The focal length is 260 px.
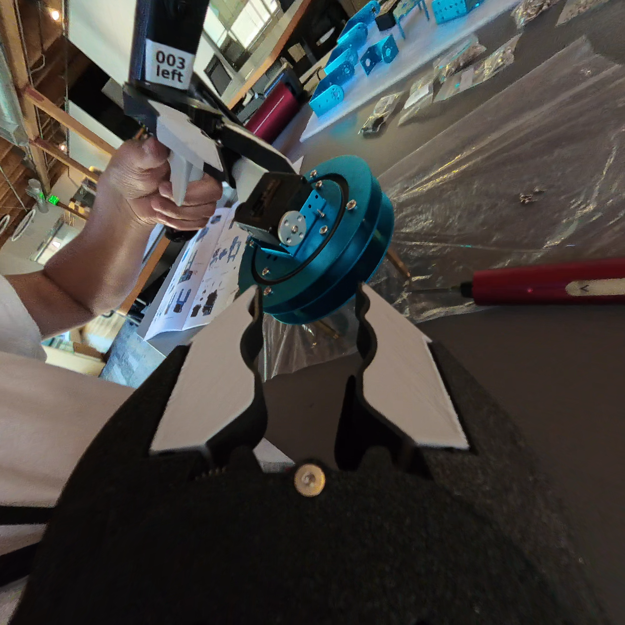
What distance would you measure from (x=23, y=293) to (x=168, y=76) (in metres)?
0.322

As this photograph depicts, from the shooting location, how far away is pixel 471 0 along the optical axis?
283mm

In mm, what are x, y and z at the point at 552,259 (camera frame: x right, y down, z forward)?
(126, -28, 138)

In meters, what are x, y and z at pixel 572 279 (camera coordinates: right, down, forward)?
(0.114, -0.014, 0.115)

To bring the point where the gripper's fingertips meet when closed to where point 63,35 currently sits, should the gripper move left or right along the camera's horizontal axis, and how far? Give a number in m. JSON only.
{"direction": "left", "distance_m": 4.404}

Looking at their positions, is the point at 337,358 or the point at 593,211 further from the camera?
the point at 337,358

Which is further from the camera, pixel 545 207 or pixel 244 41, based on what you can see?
pixel 244 41

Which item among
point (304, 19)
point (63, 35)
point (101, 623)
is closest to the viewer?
point (101, 623)

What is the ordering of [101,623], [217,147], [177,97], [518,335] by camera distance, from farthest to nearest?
[177,97] > [217,147] > [518,335] > [101,623]

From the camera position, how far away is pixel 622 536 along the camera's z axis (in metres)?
0.090

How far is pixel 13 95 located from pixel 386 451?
6703mm

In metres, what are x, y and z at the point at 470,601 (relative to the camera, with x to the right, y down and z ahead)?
(0.023, 0.042, 0.038)

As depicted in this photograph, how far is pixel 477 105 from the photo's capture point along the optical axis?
0.223 metres

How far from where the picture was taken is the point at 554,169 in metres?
0.157

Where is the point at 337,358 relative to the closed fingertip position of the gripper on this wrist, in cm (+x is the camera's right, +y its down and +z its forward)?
(2.0, 5.1, 5.2)

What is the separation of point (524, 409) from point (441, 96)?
293 millimetres

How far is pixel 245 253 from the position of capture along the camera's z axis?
213mm

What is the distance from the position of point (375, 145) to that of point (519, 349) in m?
0.275

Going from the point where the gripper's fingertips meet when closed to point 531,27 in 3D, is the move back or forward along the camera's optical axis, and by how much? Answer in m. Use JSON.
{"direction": "forward", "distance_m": 0.068}

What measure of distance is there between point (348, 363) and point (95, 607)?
16.8cm

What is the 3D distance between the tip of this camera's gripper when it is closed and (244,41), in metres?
5.732

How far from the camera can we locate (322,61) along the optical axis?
0.619m

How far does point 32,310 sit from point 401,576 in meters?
0.480

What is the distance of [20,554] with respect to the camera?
158 millimetres

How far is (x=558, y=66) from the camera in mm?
186

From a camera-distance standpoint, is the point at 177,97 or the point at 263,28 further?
the point at 263,28

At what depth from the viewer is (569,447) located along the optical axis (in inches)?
4.18
